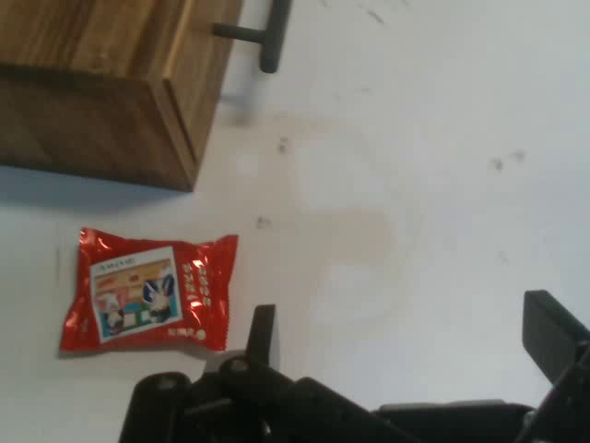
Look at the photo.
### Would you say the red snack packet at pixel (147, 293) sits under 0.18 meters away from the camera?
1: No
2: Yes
1

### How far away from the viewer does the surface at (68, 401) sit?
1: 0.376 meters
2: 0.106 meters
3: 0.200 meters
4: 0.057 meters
1

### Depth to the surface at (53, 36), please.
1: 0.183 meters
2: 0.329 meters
2

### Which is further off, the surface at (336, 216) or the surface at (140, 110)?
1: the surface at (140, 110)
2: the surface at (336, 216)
2

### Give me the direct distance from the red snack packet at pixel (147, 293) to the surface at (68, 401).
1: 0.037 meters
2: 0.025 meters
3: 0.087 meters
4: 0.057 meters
3

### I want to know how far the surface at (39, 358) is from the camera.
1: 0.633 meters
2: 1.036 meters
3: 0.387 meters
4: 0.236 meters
3

